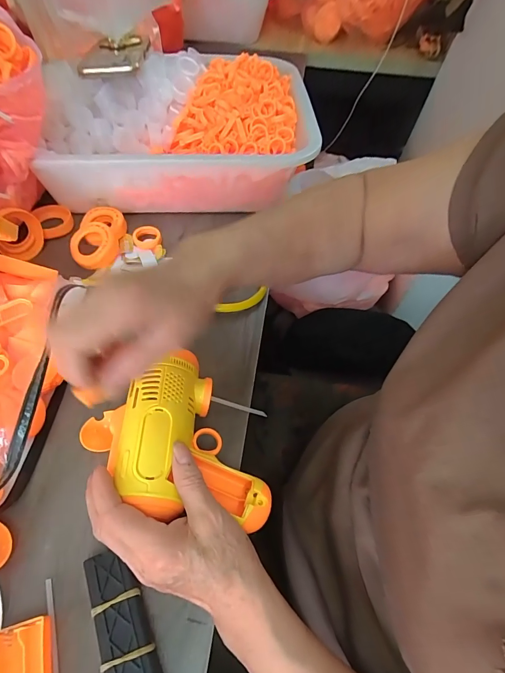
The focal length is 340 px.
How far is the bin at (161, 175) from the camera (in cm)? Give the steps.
Edges: (42, 134), (320, 134)
Real size ~ 37.7 cm
Apparent size = 320 - 42 = 278 px
Distance from the camera = focal length * real size / apparent size = 340 * 37.7 / 278 = 46.1 cm
